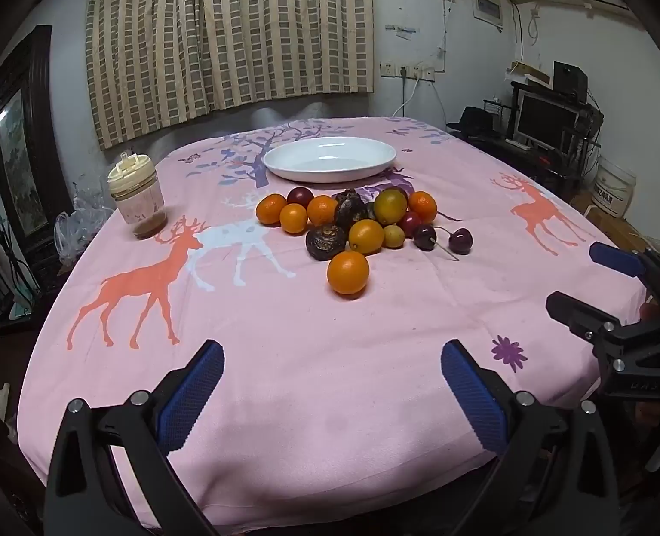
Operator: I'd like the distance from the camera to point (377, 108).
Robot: Around 122 centimeters
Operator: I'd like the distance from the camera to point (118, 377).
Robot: Around 17 centimeters
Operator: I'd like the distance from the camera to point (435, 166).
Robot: Around 48 centimeters
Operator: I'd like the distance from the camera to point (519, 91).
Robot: Around 105 centimeters
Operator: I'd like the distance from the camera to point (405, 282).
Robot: Around 24 centimeters
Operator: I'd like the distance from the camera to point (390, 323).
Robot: Around 21 centimeters
